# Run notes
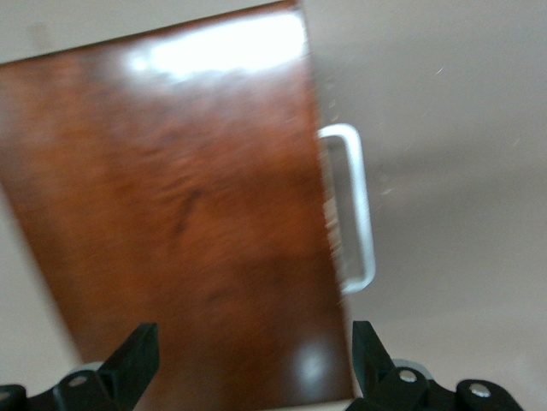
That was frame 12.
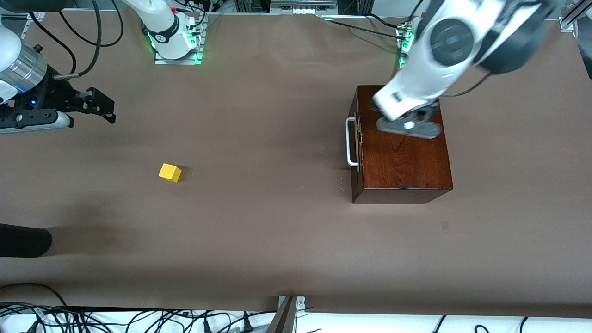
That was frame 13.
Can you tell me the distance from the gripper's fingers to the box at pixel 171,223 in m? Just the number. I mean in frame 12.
0.134

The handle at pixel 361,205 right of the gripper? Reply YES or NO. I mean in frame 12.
YES

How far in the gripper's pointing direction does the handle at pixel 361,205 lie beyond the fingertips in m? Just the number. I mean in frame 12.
0.313

